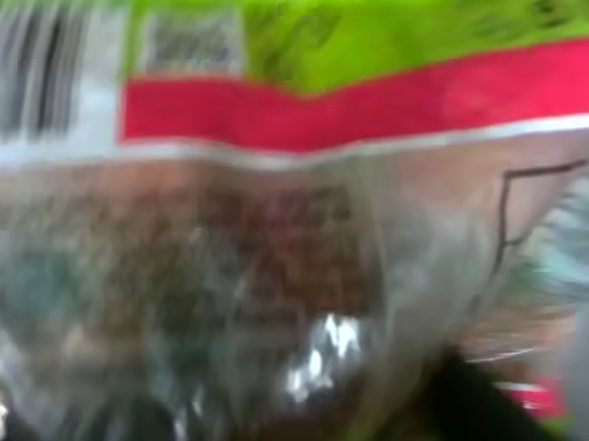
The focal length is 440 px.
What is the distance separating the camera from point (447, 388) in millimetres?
77

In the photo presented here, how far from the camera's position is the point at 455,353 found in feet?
0.276

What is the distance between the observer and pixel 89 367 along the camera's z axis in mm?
65

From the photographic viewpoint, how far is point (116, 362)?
0.216 feet

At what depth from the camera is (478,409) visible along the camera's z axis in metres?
0.067

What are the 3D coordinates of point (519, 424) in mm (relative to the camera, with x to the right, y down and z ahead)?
(31, 28, 60)

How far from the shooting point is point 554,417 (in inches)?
4.11

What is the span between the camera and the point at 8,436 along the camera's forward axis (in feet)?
0.197

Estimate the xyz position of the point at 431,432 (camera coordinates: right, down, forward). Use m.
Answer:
(0.024, 0.038, 0.079)

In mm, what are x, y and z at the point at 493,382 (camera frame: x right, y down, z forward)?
(32, 26, 72)

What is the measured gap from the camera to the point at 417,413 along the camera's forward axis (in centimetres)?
7.8

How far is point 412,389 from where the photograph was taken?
0.079 m
